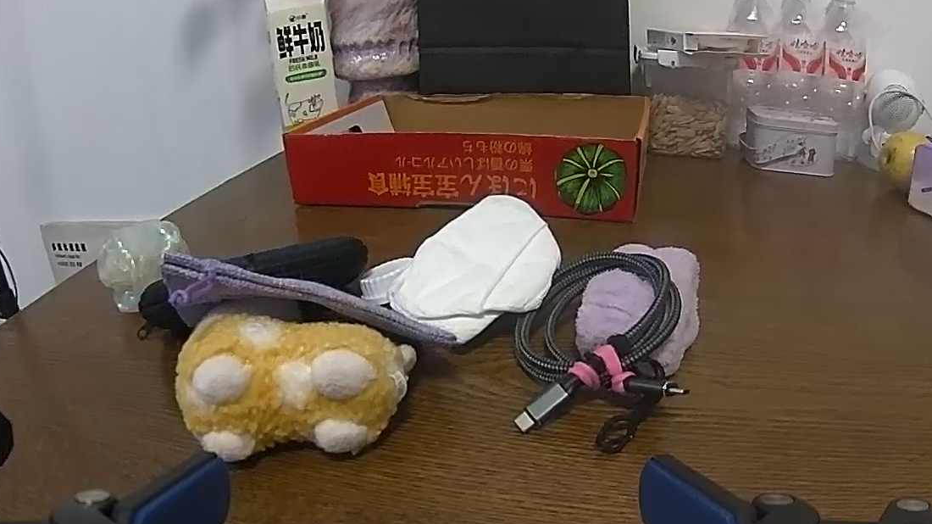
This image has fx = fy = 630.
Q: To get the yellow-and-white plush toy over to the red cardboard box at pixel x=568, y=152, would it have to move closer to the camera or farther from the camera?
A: farther
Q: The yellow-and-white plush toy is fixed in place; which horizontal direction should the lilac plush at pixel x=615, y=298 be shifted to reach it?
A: left
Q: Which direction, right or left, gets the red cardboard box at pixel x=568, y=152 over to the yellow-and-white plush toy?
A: left
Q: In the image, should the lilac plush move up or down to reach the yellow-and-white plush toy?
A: down
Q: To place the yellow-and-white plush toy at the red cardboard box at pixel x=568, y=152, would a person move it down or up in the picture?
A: up
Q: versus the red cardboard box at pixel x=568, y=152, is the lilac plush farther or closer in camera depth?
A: closer
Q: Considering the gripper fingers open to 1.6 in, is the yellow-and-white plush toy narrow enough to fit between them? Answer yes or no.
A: no
